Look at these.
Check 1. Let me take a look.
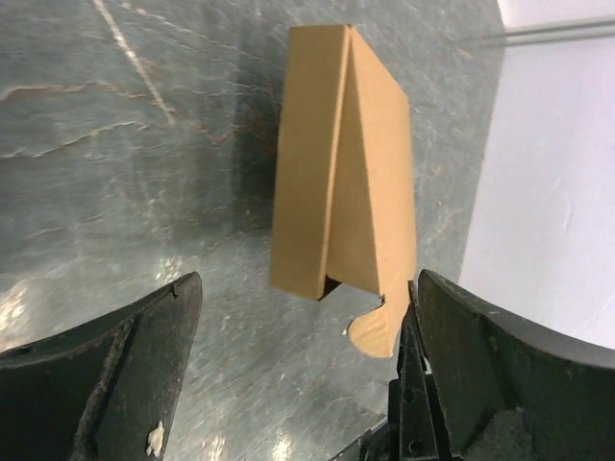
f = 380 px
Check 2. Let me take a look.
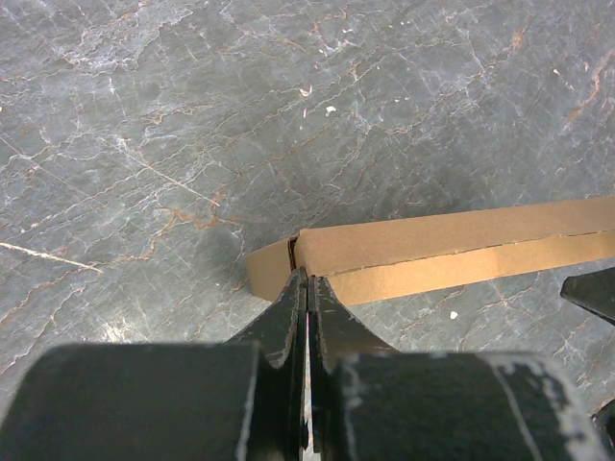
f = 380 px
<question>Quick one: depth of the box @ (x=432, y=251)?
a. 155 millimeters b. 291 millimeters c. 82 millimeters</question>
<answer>a</answer>
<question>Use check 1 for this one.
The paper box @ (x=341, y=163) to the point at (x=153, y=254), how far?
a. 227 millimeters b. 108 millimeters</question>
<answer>b</answer>
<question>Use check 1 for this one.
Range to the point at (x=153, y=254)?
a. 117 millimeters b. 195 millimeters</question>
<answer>b</answer>
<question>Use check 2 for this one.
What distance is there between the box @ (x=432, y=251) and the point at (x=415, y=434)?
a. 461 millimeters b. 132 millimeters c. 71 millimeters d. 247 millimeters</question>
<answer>b</answer>
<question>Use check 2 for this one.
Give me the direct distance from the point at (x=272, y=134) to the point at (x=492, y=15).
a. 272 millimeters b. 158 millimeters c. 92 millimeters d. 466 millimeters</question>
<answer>a</answer>
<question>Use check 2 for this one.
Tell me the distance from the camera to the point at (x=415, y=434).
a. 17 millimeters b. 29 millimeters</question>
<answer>b</answer>
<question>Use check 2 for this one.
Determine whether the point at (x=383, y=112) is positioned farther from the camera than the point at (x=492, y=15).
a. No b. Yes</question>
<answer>a</answer>
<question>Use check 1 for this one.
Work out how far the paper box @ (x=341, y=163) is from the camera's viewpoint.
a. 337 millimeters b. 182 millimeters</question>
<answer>b</answer>
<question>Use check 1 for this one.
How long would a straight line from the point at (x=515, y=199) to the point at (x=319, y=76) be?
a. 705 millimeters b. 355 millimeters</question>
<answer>a</answer>
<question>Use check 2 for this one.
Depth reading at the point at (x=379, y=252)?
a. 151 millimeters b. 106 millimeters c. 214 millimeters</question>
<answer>a</answer>
